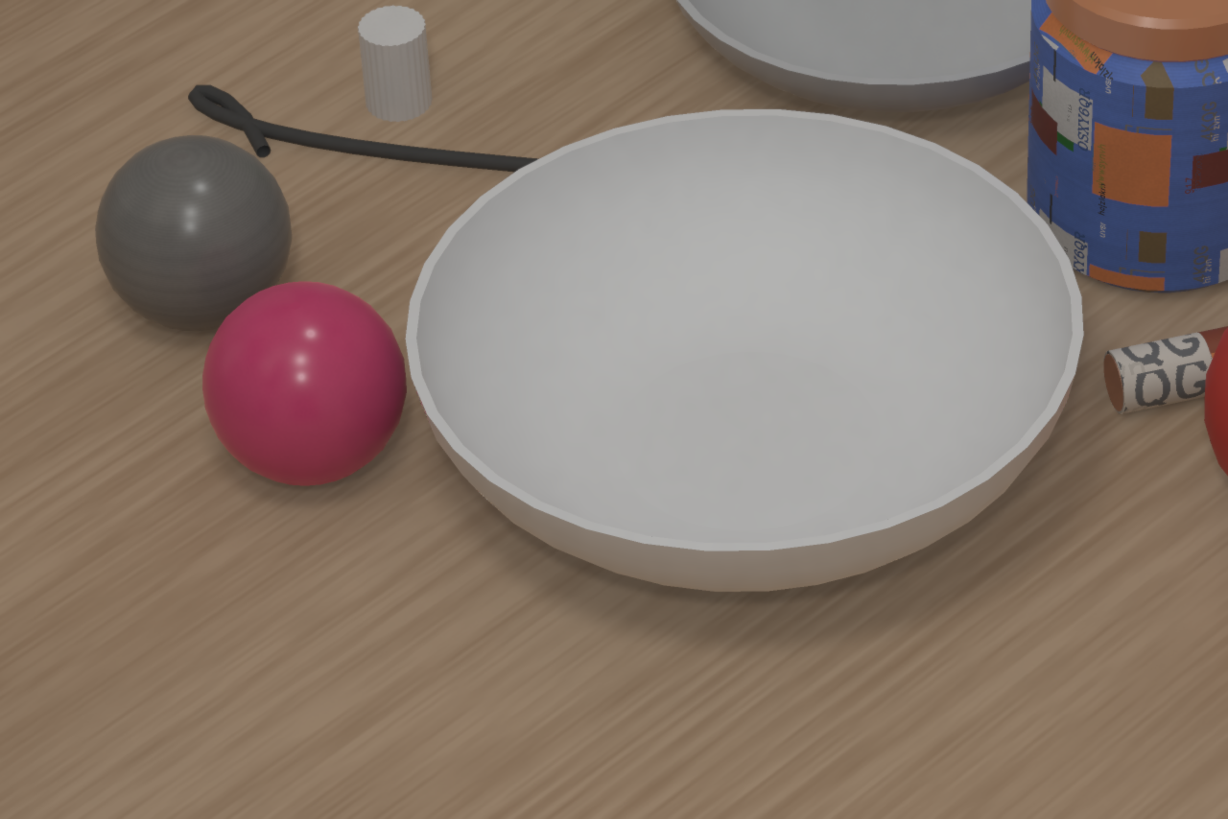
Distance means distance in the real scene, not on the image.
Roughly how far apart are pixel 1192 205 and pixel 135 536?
1.027 ft

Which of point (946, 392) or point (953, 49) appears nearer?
point (946, 392)

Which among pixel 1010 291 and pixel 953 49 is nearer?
pixel 1010 291

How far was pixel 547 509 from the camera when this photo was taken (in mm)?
1155

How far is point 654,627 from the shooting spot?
3.904ft

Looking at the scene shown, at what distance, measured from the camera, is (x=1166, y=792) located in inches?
44.74

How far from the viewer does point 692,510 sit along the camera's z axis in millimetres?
1218

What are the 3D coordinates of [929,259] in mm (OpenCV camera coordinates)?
(90, -43, 1266)

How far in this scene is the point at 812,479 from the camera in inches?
48.23

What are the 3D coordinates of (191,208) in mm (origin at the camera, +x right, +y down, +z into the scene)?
(-120, -57, 1251)

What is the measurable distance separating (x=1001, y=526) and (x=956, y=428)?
0.112ft

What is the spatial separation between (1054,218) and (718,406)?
0.117 metres

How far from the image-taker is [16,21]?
4.619 feet

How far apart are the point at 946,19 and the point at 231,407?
0.297 metres

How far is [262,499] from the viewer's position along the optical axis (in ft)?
4.052

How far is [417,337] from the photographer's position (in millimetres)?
1210

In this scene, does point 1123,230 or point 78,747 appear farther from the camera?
point 1123,230
